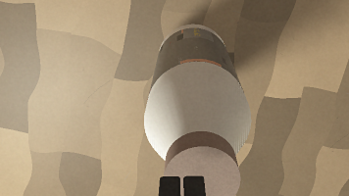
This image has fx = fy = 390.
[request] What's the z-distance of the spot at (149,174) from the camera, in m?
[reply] The spot at (149,174) sits about 0.356 m away.
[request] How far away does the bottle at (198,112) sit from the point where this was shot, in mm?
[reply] Roughly 172 mm from the viewpoint.
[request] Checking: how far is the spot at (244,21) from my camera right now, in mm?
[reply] 304 mm, roughly.
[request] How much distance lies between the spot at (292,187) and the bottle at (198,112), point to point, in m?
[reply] 0.224 m
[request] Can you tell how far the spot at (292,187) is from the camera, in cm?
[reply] Somewhere near 35.8 cm.
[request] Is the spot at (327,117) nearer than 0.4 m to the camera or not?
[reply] yes
